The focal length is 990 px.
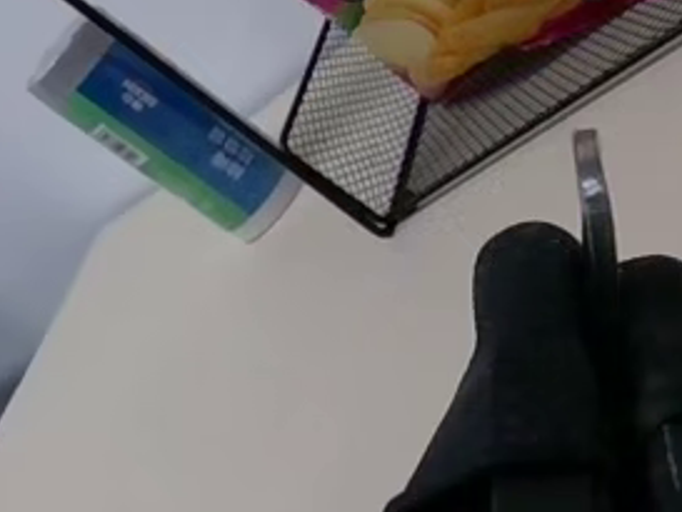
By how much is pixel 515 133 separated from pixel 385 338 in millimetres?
97

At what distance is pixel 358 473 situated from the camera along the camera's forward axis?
1.173 ft

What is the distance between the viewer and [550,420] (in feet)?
0.220

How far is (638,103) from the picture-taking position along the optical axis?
346mm

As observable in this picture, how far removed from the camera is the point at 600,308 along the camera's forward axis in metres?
0.089

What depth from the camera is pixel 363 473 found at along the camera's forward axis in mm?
355

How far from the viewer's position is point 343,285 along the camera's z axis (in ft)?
1.496

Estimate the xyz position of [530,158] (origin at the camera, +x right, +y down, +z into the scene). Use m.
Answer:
(0.075, -0.038, 0.384)

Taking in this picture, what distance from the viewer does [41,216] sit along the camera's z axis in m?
0.933

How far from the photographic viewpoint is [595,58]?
1.239 feet

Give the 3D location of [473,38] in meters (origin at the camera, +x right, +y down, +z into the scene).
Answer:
(0.054, -0.087, 0.393)

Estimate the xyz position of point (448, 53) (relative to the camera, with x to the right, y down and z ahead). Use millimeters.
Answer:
(45, -83, 402)

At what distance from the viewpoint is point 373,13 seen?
1.293 ft
